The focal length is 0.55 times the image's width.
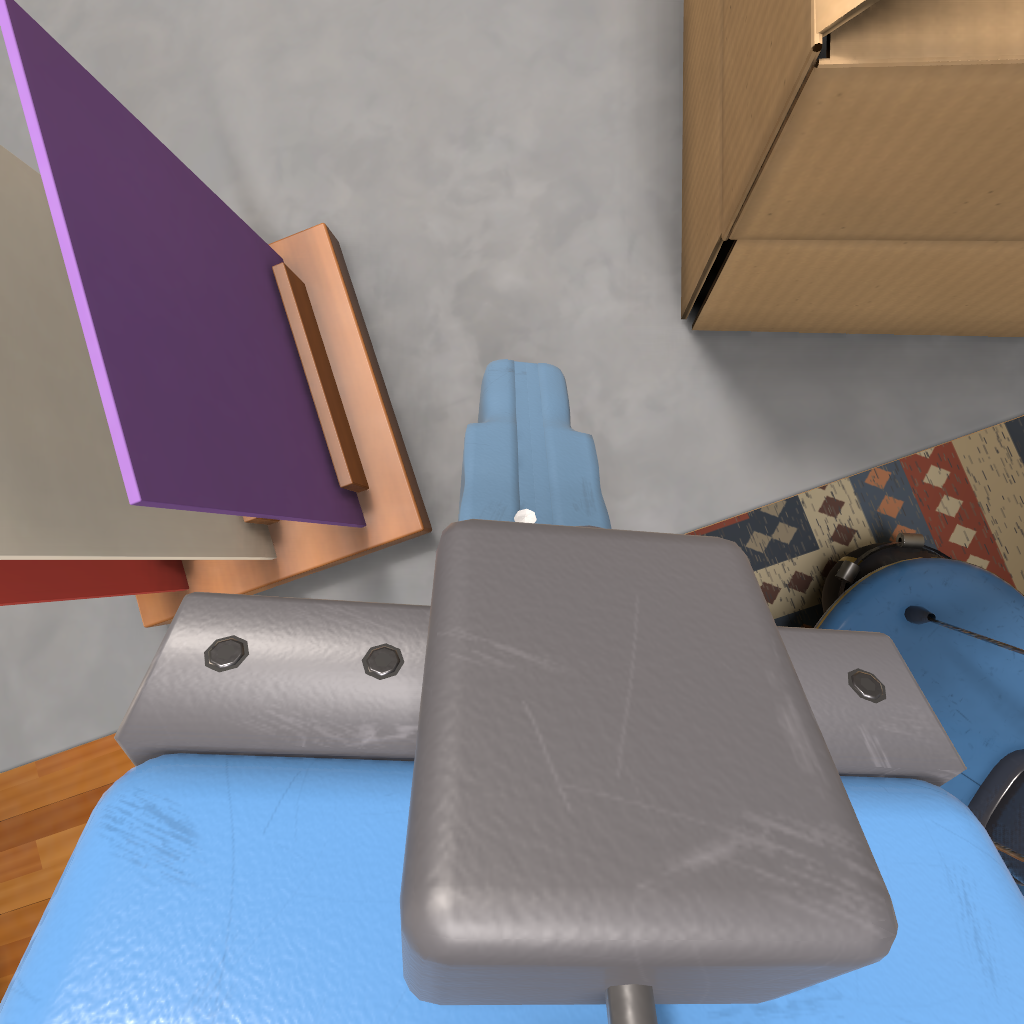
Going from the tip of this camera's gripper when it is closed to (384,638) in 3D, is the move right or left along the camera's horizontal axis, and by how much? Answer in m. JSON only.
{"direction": "left", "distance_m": 0.017}

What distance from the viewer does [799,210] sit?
238mm

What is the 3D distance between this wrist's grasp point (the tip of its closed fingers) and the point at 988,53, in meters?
0.168

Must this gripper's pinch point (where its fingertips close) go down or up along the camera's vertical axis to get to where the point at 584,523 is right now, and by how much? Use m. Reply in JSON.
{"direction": "down", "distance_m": 0.030}

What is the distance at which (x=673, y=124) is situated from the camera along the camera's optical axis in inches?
14.88

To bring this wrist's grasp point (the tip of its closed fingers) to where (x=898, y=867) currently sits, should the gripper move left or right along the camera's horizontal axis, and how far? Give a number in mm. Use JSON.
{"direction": "right", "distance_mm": 37}

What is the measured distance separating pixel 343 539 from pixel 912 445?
0.348 metres

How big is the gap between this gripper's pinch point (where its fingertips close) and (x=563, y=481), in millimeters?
50

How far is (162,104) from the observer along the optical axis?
1.371ft

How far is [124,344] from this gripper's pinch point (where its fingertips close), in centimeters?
13.7

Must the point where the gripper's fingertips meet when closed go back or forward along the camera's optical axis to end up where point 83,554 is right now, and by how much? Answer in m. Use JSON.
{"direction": "forward", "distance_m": 0.057}

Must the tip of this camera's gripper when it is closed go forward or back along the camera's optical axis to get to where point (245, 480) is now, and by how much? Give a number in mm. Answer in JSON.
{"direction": "forward", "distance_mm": 80}

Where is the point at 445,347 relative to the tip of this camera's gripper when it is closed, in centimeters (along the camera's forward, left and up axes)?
(22.7, 4.6, 8.0)

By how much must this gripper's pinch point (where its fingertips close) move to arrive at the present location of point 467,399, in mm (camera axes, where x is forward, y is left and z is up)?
(223, 31, 45)

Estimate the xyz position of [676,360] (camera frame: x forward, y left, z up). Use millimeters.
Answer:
(367, -104, 96)

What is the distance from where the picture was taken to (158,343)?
0.210 meters

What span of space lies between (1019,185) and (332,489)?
1.066 feet

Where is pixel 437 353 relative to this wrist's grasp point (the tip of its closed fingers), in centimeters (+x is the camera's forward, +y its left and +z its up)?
(22.7, 5.1, 7.7)

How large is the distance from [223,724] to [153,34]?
56.7 centimetres

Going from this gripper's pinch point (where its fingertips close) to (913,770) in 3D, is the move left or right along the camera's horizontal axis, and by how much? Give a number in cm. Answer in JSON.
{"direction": "right", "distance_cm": 4.5}
